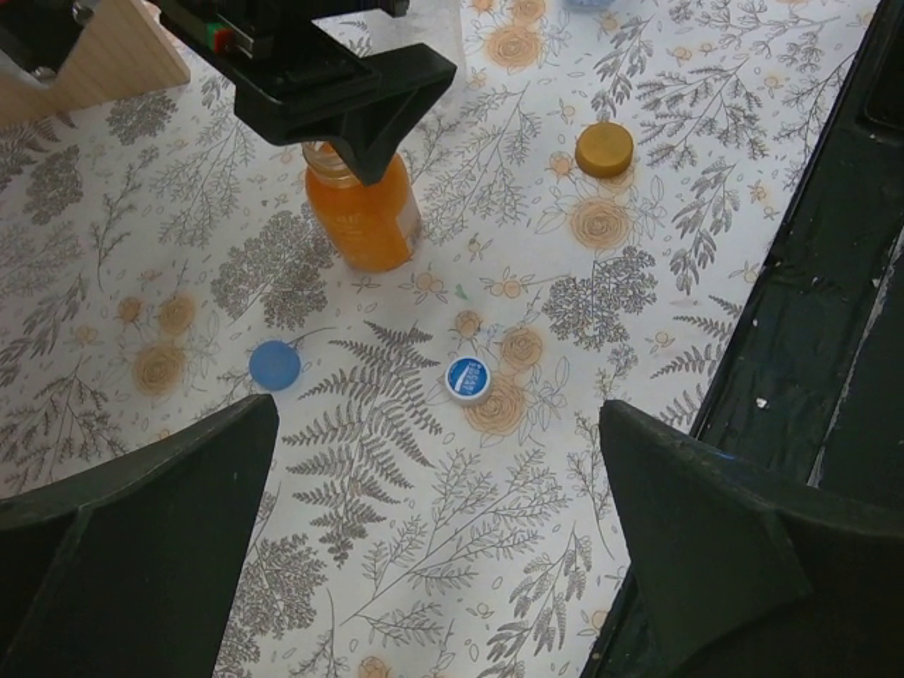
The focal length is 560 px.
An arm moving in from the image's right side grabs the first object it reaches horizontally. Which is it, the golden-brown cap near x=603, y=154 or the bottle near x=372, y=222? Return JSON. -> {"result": "the golden-brown cap"}
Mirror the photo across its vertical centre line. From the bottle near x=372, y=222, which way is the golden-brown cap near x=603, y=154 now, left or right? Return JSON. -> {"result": "left"}
